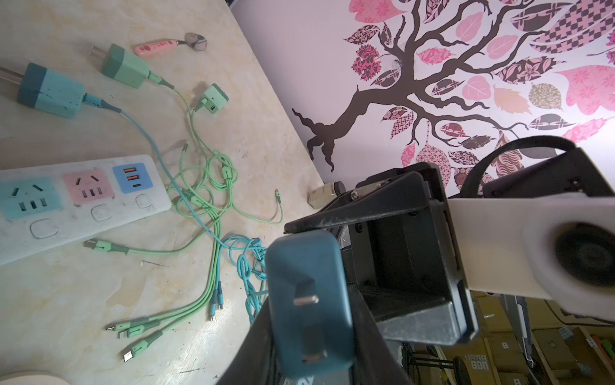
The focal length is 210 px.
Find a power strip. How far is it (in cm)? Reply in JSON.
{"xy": [73, 233], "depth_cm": 21.6}
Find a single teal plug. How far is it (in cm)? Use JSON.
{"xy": [307, 289], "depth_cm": 7.2}
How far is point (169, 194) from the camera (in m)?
0.33
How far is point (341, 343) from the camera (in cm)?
7.1
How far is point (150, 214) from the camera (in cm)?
27.7
